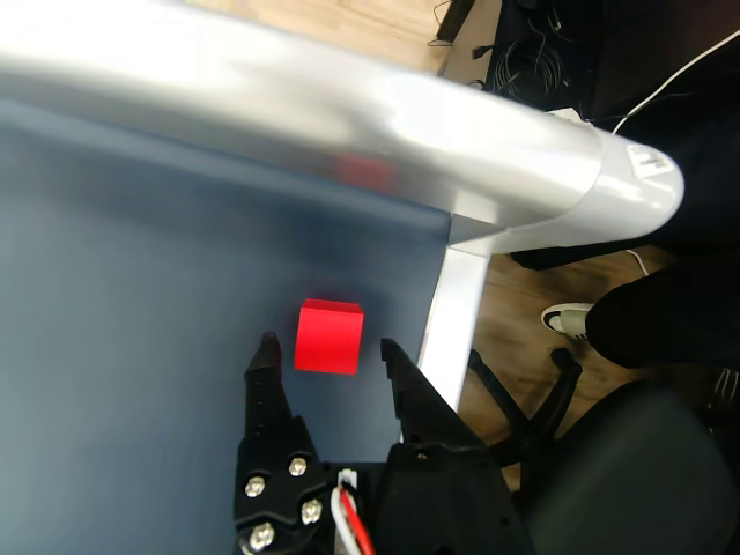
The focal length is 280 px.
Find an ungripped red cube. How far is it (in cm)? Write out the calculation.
Location: (330, 337)
Edge pixels: (296, 333), (359, 340)
Size in pixels = √((359 − 296)² + (340 − 333)²) = 63 px
Actual size ≈ 3.3 cm
Distance = focal length × actual size / size in pixels = 280 × 3.3 / 63 = 14.7 cm
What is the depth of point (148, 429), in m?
0.174
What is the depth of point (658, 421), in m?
0.595
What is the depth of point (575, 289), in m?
1.050
